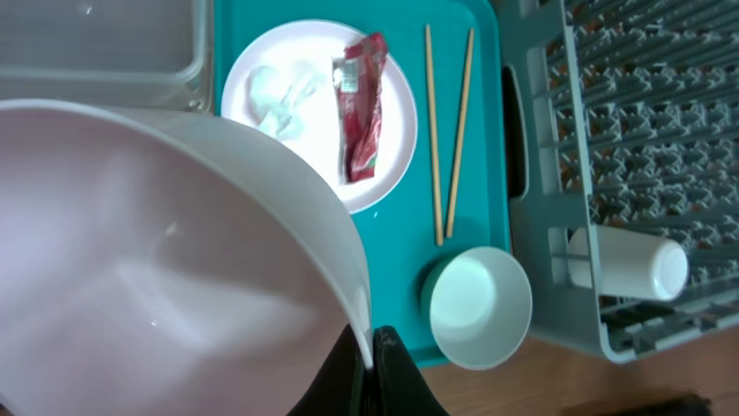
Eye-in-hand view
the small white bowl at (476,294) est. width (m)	0.11
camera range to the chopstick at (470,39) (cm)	42
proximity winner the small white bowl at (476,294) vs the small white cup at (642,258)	small white cup
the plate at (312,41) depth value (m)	0.36
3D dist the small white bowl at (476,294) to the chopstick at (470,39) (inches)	11
